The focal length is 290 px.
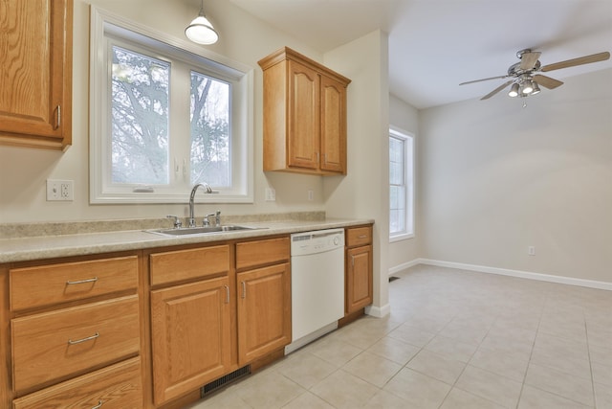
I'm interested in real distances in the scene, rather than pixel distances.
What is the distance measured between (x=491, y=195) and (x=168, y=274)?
177 inches

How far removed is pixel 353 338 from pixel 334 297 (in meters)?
0.35

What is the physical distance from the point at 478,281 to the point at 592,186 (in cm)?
176

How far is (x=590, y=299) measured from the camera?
10.4 ft

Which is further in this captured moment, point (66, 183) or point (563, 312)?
point (563, 312)

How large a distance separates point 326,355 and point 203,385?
0.85 m

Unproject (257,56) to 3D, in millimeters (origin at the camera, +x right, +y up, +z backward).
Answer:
(-423, 1299, -2545)

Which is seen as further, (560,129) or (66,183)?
(560,129)

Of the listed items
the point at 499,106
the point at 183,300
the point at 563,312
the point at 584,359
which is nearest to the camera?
the point at 183,300

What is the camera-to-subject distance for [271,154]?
8.29ft

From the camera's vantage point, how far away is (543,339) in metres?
2.27

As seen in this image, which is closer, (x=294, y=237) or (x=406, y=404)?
(x=406, y=404)

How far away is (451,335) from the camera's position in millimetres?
2352

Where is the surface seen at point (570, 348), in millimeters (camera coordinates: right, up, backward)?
(1938, -1051, -2129)

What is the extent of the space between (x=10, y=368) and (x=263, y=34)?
2.70 meters

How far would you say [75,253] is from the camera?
1140 mm

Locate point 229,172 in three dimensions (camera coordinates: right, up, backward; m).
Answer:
(-0.65, 0.27, -2.48)

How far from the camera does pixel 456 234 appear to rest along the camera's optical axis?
4621mm

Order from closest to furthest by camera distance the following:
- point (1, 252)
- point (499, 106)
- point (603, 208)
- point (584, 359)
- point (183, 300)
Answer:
point (1, 252) → point (183, 300) → point (584, 359) → point (603, 208) → point (499, 106)

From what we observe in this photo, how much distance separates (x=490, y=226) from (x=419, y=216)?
105 cm

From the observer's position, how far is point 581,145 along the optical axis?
361 centimetres

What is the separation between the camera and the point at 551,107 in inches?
149

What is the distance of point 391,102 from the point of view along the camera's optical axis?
4.34 m
